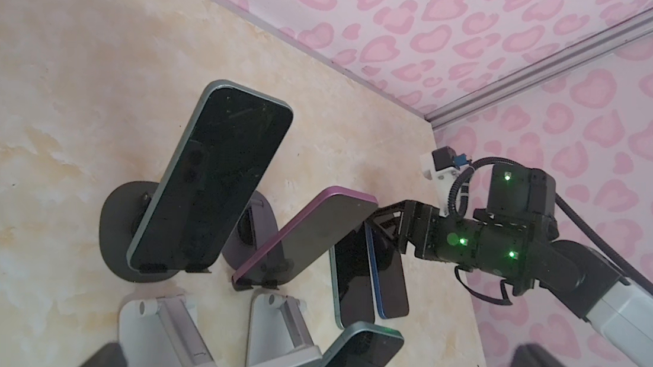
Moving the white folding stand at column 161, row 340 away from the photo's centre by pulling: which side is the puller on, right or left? left
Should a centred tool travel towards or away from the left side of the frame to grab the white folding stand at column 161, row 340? towards
